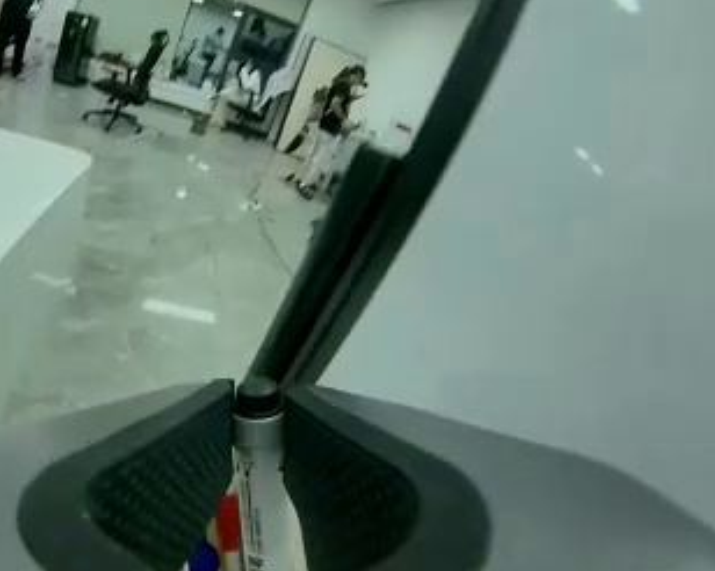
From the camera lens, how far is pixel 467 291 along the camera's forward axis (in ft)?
0.341

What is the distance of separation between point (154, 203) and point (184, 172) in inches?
27.60

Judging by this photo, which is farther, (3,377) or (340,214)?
(3,377)

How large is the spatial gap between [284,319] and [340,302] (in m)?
0.034

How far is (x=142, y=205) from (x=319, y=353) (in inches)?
95.85

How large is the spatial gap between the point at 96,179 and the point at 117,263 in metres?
0.965

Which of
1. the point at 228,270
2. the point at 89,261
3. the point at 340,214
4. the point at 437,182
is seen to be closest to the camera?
the point at 437,182

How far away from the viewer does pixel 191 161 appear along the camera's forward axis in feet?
9.714

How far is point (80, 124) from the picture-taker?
243.7 cm

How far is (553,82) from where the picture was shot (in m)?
0.082

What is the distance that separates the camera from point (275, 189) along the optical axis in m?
3.348

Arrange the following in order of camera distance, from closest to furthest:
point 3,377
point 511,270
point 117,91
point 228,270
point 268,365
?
point 511,270 < point 268,365 < point 3,377 < point 228,270 < point 117,91

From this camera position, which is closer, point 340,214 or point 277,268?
point 340,214

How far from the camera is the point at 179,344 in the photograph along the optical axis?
1.423 m

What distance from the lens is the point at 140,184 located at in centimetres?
223.5

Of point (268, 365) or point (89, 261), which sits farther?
point (89, 261)

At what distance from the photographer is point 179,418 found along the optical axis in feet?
0.261

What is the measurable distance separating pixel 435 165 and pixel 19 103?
422.9cm

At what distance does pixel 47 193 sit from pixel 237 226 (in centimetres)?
165.4

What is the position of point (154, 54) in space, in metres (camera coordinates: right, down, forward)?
(-1.900, -2.214, 2.512)

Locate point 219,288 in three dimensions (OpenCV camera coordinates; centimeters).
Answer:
(-75.4, 3.6, 184.3)

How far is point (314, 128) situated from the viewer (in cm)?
355.3

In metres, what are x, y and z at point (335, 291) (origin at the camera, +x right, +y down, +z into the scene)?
(-0.009, 0.003, 0.151)
